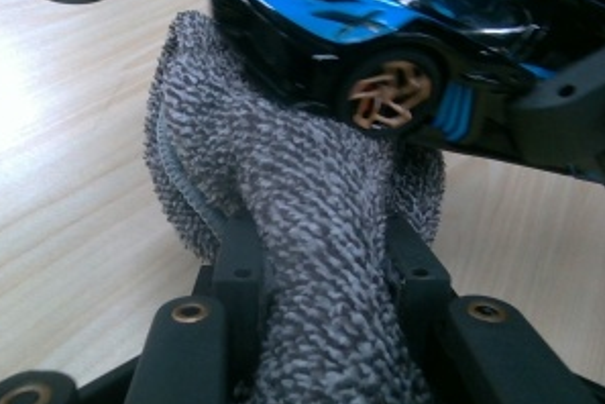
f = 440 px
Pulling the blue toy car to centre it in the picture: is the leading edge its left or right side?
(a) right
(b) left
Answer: b
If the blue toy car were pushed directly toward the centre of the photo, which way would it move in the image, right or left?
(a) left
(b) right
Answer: a
